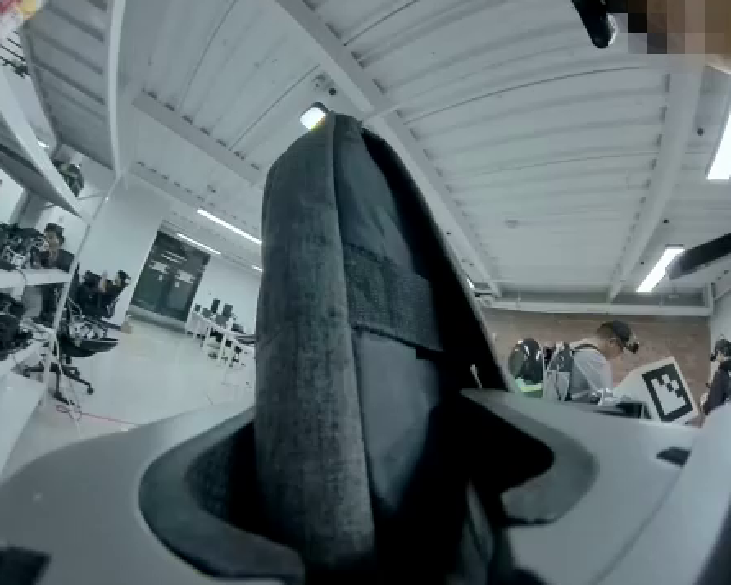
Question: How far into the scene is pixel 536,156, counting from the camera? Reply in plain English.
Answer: I'd say 1.51 m.

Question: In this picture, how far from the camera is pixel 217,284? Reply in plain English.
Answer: Roughly 4.51 m.

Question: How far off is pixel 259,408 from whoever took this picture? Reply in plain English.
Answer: Depth: 0.08 m.

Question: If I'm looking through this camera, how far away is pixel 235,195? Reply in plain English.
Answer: It's 3.14 m away.

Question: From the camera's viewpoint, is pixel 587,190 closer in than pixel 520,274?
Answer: Yep.

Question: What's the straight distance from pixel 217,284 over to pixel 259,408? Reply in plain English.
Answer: Just about 5.30 m.

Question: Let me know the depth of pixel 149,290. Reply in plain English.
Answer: Roughly 3.86 m from the viewpoint.

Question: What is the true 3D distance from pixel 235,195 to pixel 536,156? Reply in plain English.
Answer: It's about 3.59 m.

